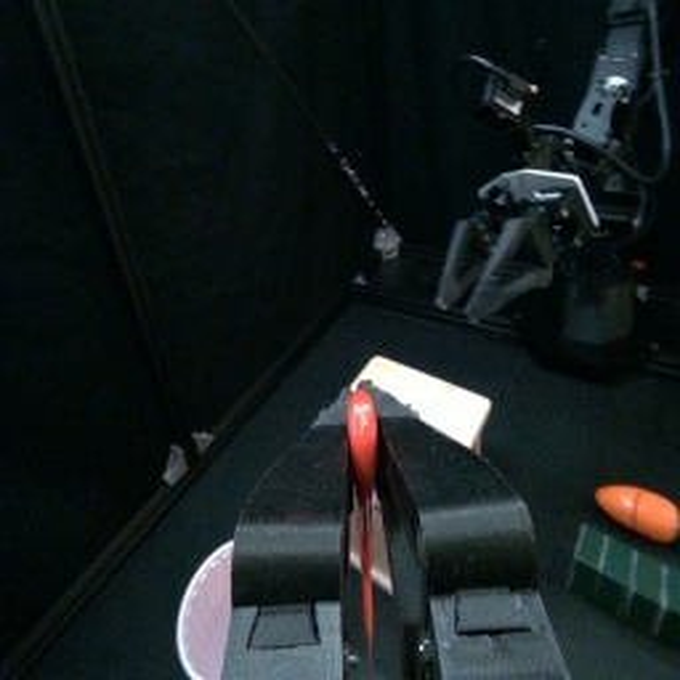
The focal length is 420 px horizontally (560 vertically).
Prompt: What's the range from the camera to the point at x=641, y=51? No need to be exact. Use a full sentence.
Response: The distance between the lens and the point at x=641, y=51 is 19 inches.

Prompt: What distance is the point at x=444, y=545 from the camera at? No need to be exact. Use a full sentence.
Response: The camera is separated from the point at x=444, y=545 by 3 inches.

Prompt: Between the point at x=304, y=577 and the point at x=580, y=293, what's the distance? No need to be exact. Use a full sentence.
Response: A string stretched from the point at x=304, y=577 to the point at x=580, y=293 would measure 25 inches.

